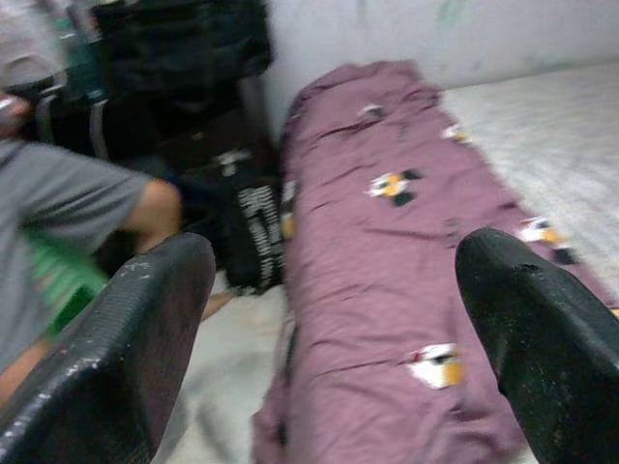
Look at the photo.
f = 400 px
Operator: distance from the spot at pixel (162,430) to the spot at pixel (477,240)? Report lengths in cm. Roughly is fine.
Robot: 8 centimeters.
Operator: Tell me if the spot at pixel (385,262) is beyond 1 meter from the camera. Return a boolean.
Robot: False
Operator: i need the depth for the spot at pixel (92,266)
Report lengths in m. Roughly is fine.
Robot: 0.90 meters.
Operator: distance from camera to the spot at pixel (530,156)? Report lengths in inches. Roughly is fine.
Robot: 35 inches.
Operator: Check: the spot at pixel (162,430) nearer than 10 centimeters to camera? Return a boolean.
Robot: True
